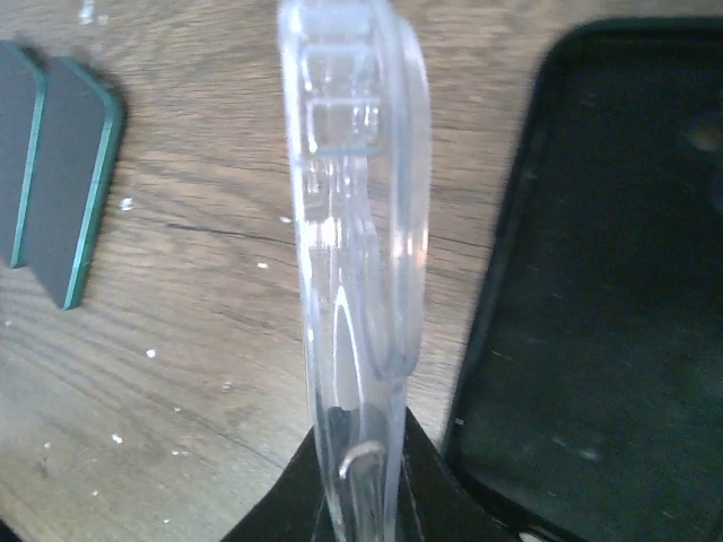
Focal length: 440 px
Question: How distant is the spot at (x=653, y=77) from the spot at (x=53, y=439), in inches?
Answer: 16.5 in

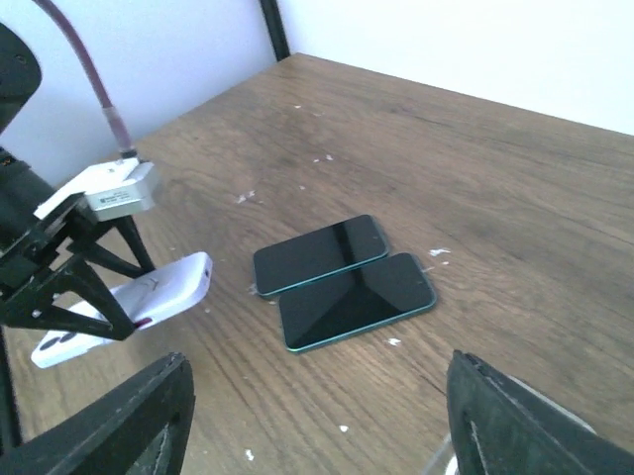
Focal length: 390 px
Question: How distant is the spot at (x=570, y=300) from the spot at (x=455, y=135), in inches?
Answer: 11.2 in

